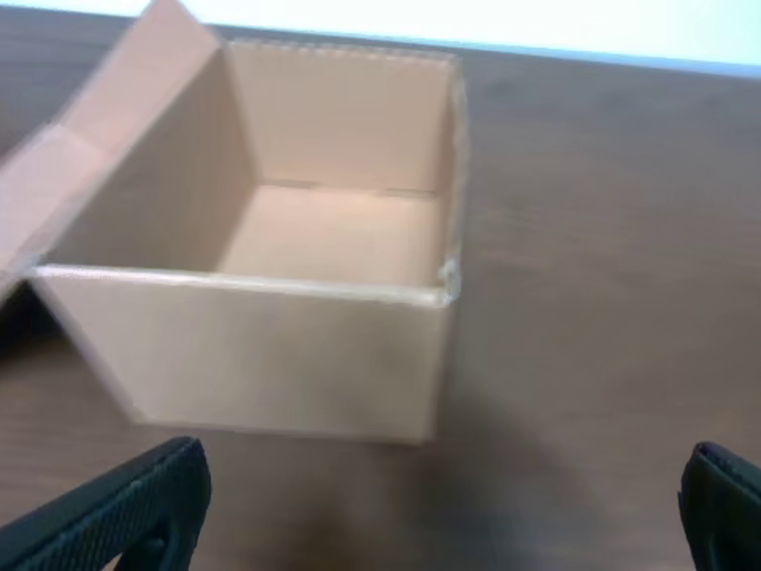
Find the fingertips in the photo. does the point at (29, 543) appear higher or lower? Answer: Lower.
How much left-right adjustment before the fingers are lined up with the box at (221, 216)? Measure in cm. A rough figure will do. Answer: Left: 13 centimeters.
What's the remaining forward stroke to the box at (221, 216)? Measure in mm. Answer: About 223 millimeters.
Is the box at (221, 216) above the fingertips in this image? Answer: Yes.
